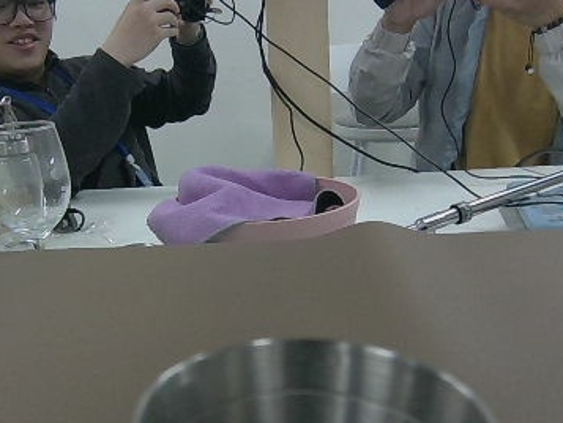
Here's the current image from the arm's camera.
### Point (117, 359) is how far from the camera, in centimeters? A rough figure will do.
39cm, roughly.

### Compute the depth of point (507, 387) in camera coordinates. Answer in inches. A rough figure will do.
14in.

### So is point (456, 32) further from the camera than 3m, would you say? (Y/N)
N

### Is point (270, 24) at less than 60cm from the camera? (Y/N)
N

